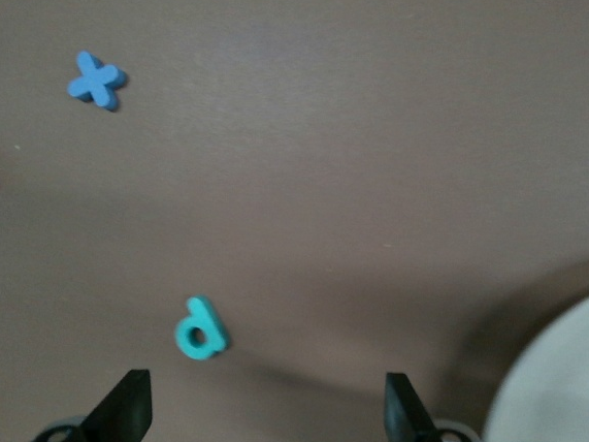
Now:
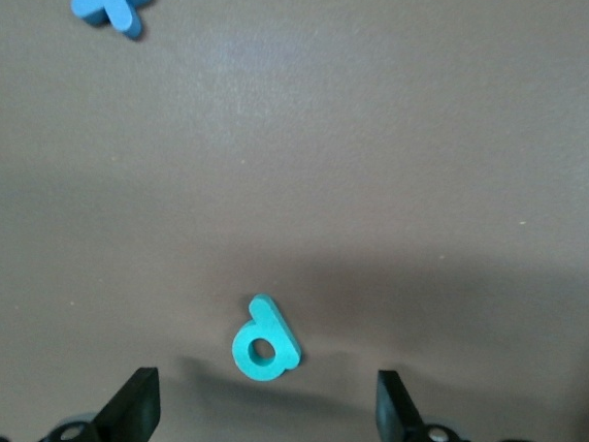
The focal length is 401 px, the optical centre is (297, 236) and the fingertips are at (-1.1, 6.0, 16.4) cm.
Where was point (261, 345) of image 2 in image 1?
[196, 332]
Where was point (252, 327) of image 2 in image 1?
[189, 319]
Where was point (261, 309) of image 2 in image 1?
[197, 306]
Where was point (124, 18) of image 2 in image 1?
[103, 97]
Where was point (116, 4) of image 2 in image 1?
[97, 88]
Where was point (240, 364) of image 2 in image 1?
[180, 344]
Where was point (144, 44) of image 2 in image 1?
[120, 114]
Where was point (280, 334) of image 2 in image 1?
[211, 325]
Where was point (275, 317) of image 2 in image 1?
[208, 313]
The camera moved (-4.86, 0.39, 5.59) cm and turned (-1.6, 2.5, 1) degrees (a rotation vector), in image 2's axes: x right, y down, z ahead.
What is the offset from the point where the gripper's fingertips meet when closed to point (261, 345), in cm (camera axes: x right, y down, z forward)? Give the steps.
Same point in image 1: (196, 332)
Lens distortion: small
Without the rotation = (196, 332) rotated by (1.6, -2.5, -1) degrees = (179, 323)
Parallax in x = 179 - 261 = -82 px
Pixels from centre = 179 - 297 = -118 px
Depth = (focal length * move right - pixels from centre * move ahead) / parallax = (401 * (-4.86) - (-118) * 5.59) / (-82) = (-1948.86 - (-659.62)) / (-82) = -1289.24 / (-82) = 15.7 cm
Right of the camera = (x - centre x) * depth / focal length = (261 - 297) * 15.7 / 401 = -1.4 cm
Down from the camera = (y - centre y) * depth / focal length = (345 - 236) * 15.7 / 401 = 4.3 cm
Offset = (right, down, depth) - fingertips = (-1.4, 4.3, 15.7) - (-1.1, 6.0, 16.4) = (-0.3, -1.7, -0.7) cm
Between the fingers? maybe
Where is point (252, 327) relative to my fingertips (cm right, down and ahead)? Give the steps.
Same point in image 1: (189, 319)
Lens distortion: small
Without the rotation = (189, 319) rotated by (1.6, -2.5, -1) degrees = (172, 310)
Parallax in x = 172 - 252 = -80 px
Pixels from centre = 172 - 297 = -125 px
Depth = (focal length * move right - pixels from centre * move ahead) / parallax = (401 * (-4.86) - (-125) * 5.59) / (-80) = (-1948.86 - (-698.75)) / (-80) = -1250.11 / (-80) = 15.6 cm
Right of the camera = (x - centre x) * depth / focal length = (252 - 297) * 15.6 / 401 = -1.8 cm
Down from the camera = (y - centre y) * depth / focal length = (327 - 236) * 15.6 / 401 = 3.5 cm
Offset = (right, down, depth) - fingertips = (-1.8, 3.5, 15.6) - (-1.1, 6.0, 16.4) = (-0.7, -2.5, -0.8) cm
Between the fingers? no
